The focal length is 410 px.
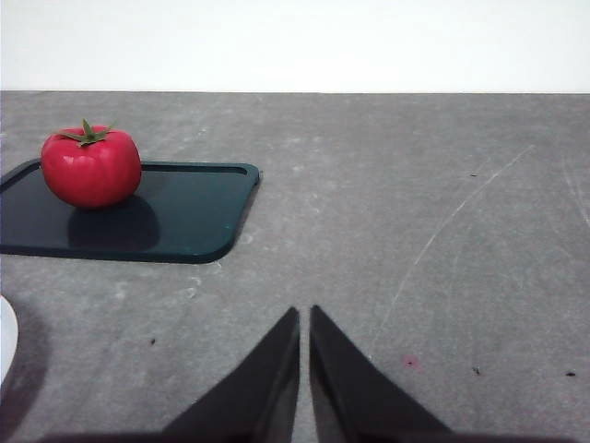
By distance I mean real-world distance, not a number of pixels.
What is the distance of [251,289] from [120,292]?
9.4cm

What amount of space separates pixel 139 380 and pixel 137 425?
0.028 m

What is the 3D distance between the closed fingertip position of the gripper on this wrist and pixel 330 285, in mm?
180

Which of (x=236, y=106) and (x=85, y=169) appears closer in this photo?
(x=85, y=169)

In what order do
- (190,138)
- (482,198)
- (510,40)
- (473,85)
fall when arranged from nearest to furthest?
(482,198) < (190,138) < (510,40) < (473,85)

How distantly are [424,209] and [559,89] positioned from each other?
0.439 m

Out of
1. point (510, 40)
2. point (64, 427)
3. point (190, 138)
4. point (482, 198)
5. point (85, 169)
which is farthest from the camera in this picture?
point (510, 40)

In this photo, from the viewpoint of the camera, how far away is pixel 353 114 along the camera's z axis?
0.595 m

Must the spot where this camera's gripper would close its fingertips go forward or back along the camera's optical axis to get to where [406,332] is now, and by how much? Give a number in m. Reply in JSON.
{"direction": "forward", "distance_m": 0.141}

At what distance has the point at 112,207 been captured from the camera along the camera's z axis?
0.391 m

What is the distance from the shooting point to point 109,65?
68.8 centimetres

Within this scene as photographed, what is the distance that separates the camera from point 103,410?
8.85 inches

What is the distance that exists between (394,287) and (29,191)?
370 mm

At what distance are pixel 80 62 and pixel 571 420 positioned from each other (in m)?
0.782

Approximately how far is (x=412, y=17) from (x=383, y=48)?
0.187 feet

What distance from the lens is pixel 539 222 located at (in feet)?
1.183

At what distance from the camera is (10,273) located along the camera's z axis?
319 mm

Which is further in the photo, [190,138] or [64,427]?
[190,138]

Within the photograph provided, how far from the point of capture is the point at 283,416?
0.299 feet

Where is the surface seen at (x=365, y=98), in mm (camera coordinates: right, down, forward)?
(99, -192, 655)

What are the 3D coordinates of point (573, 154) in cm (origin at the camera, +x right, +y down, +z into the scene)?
(30.5, -7.4, 47.0)

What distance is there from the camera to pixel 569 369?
0.239 meters

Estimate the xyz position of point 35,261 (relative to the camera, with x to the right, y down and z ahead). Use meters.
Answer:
(-0.211, 0.033, 0.331)

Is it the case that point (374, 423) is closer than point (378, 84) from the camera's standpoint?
Yes

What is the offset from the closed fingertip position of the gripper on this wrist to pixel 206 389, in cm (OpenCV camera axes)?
(-5.4, 6.5, 11.1)

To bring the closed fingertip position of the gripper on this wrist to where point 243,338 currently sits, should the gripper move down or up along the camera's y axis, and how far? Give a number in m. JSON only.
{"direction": "down", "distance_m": 0.045}

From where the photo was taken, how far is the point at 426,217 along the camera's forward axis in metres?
0.371
